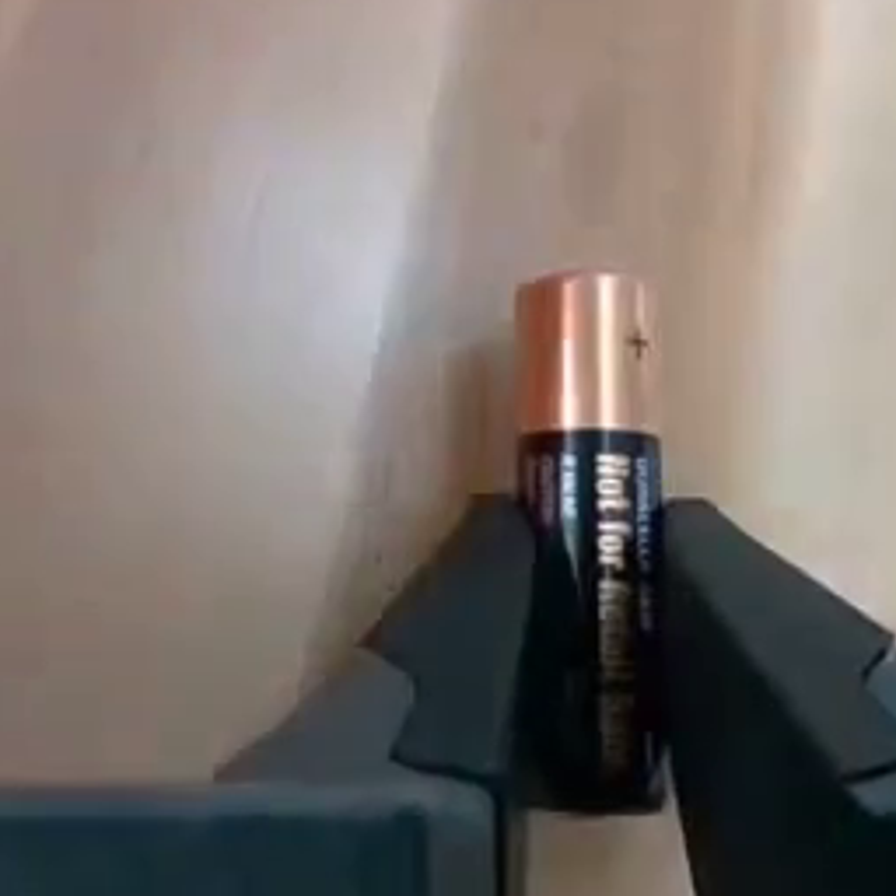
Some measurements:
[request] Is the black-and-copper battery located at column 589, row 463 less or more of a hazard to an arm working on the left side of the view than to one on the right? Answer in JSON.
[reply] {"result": "less"}
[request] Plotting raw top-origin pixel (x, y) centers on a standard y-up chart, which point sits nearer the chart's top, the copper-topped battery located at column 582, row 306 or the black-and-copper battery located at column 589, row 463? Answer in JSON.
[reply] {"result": "the black-and-copper battery"}
